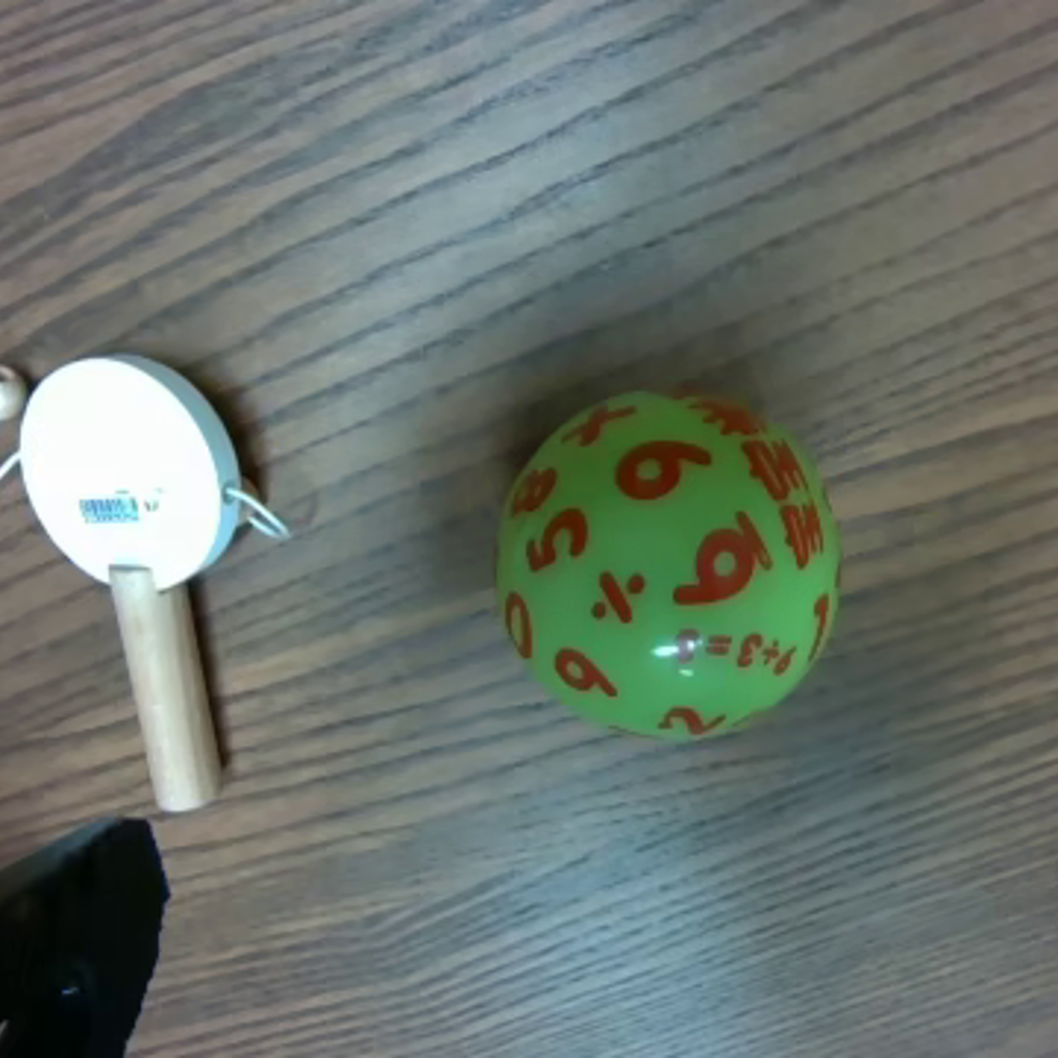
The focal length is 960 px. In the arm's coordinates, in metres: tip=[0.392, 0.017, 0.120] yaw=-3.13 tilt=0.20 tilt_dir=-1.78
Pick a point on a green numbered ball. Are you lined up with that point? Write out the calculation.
Green numbered ball: pixel (671, 548)
Where the gripper would land: (584, 646)
Error right in the picture: about 0.013 m
Error up in the picture: about 0.017 m
Picture right, in the arm's axes = (cos(yaw), sin(yaw)) = (cos(-3.13), sin(-3.13)) = (-1.000, -0.012)
Picture up, in the arm's axes = (-sin(yaw), cos(yaw)) = (0.012, -1.000)
Move = error right * picture right + error up * picture up = 0.013 * (-1.000, -0.012) + 0.017 * (0.012, -1.000) = (-0.013, -0.017) m
New position = tip + move = (0.392, 0.017) + (-0.013, -0.017) = (0.379, 0.000) m
Distance to move = sqrt((-0.013)^2 + (-0.017)^2) = 0.021 m
Lined up (within 0.02 m)? 0.021 >= 0.02, so no
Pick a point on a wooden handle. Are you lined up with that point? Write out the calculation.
Wooden handle: pixel (154, 612)
Where the gripper would land: (584, 646)
Error right in the picture: about -0.093 m
Error up in the picture: about -0.011 m, ignoring height (the point only appears above the landing spot because of the viewpoint)
Picture right, in the arm's axes = (cos(yaw), sin(yaw)) = (cos(-3.13), sin(-3.13)) = (-1.000, -0.012)
Picture up, in the arm's axes = (-sin(yaw), cos(yaw)) = (0.012, -1.000)
Move = error right * picture right + error up * picture up = -0.093 * (-1.000, -0.012) + (-0.011) * (0.012, -1.000) = (0.093, 0.012) m
New position = tip + move = (0.392, 0.017) + (0.093, 0.012) = (0.485, 0.029) m
Distance to move = sqrt(0.093^2 + 0.012^2) = 0.094 m
Lined up (within 0.02 m)? 0.094 >= 0.02, so no
